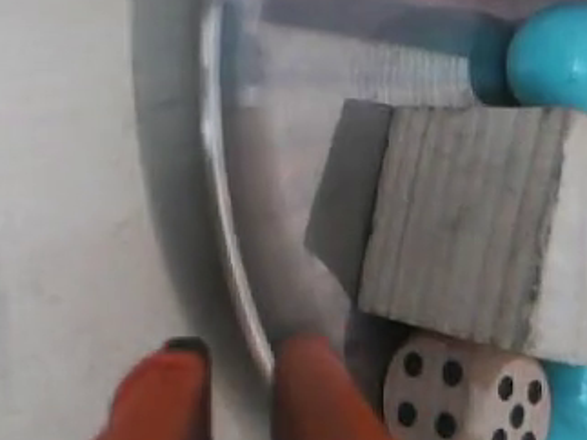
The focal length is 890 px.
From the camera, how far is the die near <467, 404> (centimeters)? 20.6
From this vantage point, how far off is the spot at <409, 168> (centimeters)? 21.2
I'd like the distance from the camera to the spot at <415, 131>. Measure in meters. 0.213
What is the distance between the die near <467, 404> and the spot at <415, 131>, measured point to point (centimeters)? 6.3
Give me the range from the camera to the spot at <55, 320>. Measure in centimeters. 17.0
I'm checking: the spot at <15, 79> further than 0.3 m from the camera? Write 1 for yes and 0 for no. 0
